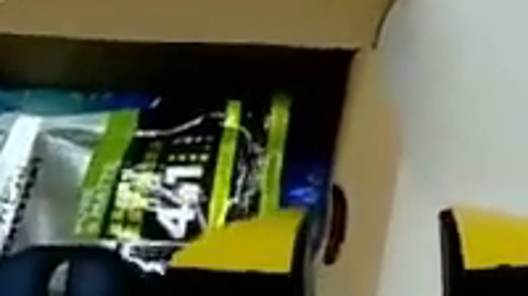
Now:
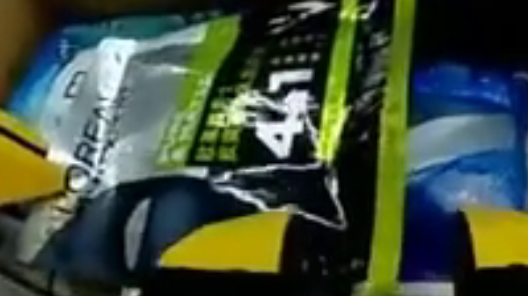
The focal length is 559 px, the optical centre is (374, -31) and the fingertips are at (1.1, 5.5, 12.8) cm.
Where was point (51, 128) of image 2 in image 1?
out of view
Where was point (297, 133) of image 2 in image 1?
[189, 220]
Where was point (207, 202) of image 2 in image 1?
[118, 270]
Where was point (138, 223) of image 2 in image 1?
[59, 282]
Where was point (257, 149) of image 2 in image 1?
[157, 230]
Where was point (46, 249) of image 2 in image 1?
out of view
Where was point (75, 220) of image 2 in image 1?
out of view
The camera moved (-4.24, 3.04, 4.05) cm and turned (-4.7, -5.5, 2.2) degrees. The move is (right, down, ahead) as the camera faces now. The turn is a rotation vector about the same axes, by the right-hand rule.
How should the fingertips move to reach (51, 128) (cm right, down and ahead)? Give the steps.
In image 1: out of view, so can't triangulate
Estimated depth ≈ 23.3 cm
Right of the camera ≈ -15.9 cm
Down from the camera ≈ 7.8 cm
Offset = (right, down, depth) - fingertips = (-15.9, 7.8, 23.3) - (1.1, 5.5, 12.8) = (-17.0, 2.3, 10.5) cm
Would closing now pinch that exact spot? no
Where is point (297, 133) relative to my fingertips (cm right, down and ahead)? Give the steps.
In image 1: (189, 220)
Lens distortion: too large to triangulate
Estimated depth ≈ 16.6 cm
Right of the camera ≈ -2.4 cm
Down from the camera ≈ 5.1 cm
Offset = (right, down, depth) - fingertips = (-2.4, 5.1, 16.6) - (1.1, 5.5, 12.8) = (-3.5, -0.4, 3.8) cm
Would closing now pinch that exact spot? no
